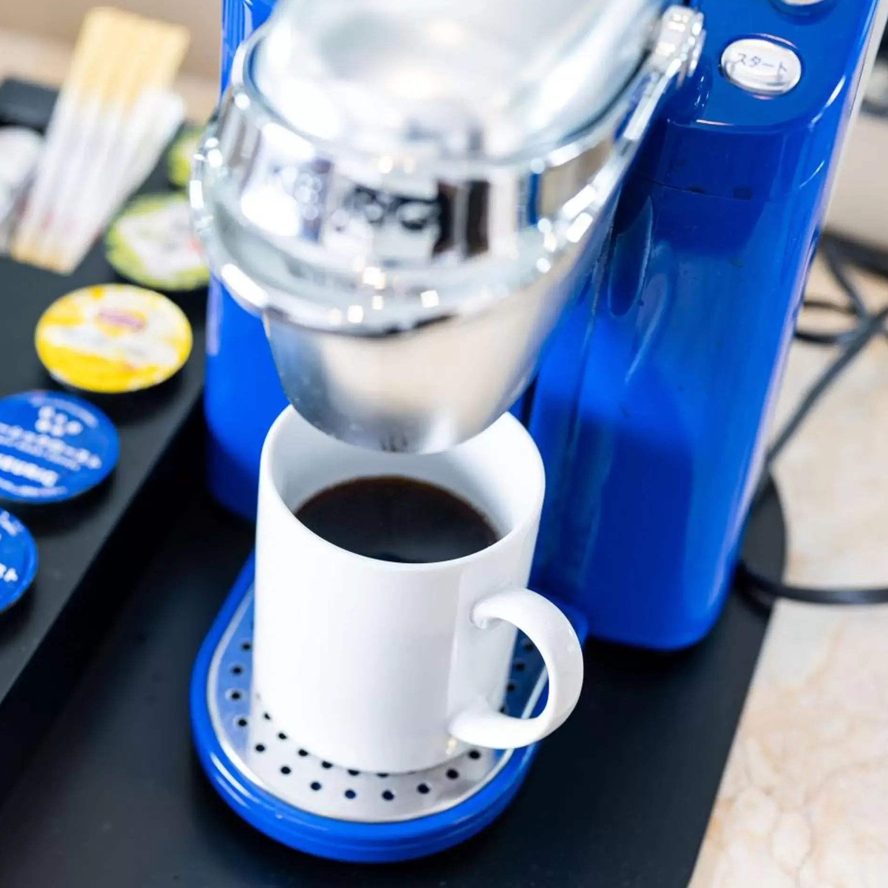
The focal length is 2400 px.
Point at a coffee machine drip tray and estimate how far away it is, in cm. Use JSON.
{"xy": [333, 787], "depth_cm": 71.5}
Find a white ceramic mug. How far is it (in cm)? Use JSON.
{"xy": [403, 617], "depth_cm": 66.1}
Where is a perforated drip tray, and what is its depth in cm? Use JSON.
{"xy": [335, 780], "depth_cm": 71.7}
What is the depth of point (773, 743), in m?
0.768
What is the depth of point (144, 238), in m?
0.859
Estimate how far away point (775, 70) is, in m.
0.643
